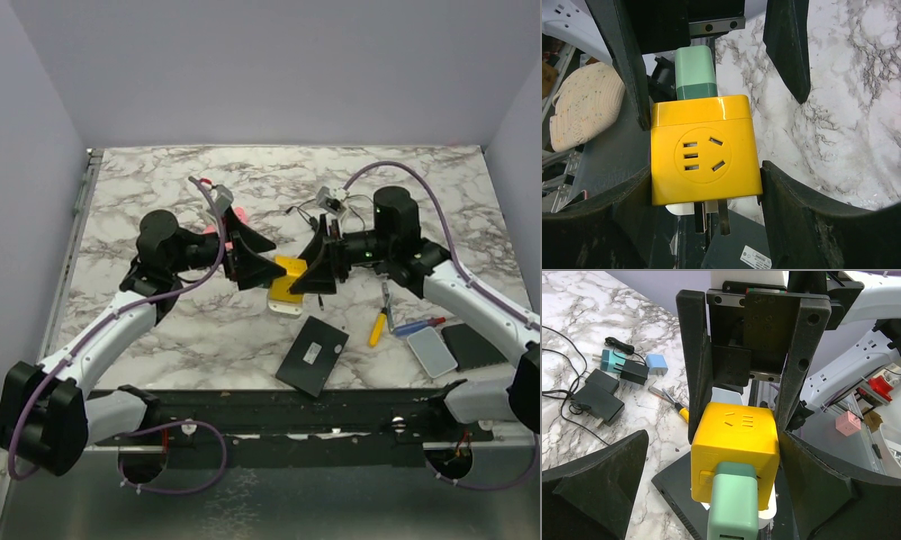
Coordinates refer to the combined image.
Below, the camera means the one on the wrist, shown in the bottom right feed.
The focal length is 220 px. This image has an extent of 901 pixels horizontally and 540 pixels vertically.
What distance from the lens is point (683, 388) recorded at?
54.8cm

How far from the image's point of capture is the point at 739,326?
19.6cm

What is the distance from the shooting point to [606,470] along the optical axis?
9.5 cm

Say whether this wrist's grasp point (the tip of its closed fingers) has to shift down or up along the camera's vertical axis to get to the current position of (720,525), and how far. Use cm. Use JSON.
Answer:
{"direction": "down", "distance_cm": 4.0}

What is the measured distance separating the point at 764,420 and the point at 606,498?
4.56 inches

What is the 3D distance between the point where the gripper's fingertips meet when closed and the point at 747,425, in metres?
0.029

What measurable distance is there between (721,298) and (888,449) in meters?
1.048

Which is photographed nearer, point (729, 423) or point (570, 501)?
point (570, 501)

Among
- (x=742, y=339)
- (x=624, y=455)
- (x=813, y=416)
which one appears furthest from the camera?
(x=813, y=416)

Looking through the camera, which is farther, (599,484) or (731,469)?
(731,469)

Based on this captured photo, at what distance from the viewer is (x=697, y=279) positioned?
2.189 ft

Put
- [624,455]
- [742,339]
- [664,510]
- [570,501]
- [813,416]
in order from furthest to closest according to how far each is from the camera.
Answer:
[813,416], [664,510], [742,339], [624,455], [570,501]

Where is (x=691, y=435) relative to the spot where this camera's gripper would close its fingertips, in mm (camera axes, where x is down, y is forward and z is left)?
(5, 38, 21)

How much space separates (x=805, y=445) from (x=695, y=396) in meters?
0.099

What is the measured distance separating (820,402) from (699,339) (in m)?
0.391

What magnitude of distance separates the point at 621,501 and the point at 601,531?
0.018 metres

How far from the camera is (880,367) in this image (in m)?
0.414

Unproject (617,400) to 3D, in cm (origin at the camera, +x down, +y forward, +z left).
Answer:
(-1.3, 38.8, 18.8)

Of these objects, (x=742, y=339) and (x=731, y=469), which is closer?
(x=731, y=469)

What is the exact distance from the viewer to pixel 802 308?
144mm

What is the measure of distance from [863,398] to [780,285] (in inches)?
75.35

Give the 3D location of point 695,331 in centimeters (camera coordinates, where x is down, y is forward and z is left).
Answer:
(-6.0, 17.1, 2.2)

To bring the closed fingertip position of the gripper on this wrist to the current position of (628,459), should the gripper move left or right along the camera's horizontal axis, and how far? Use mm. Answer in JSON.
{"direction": "left", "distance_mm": 44}

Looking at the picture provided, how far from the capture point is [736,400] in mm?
587

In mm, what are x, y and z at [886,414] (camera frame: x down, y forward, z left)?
(51, 1860, -1397)

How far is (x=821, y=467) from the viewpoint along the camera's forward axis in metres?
0.086

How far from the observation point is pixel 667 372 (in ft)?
1.810
